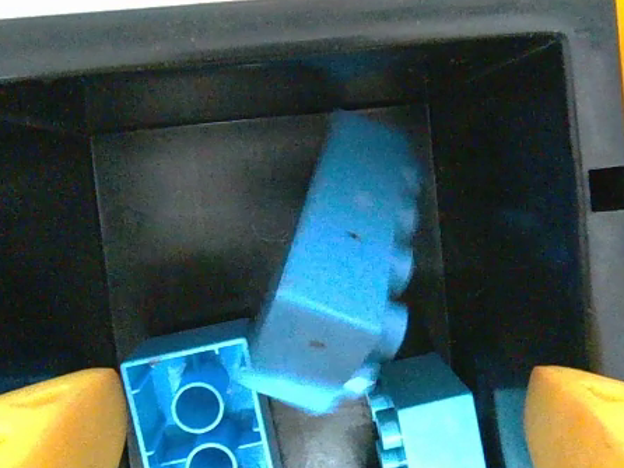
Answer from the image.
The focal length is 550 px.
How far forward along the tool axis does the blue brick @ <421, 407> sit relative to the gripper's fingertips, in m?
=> 0.029 meters.
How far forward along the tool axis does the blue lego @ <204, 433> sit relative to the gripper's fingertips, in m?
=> 0.029 meters.
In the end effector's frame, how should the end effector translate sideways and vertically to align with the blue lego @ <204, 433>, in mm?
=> Left: 30 millimeters, down: 43 millimeters.
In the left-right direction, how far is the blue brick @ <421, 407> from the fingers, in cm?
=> Right: 2.4 centimeters.
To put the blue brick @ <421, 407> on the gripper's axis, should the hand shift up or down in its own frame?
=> Down.
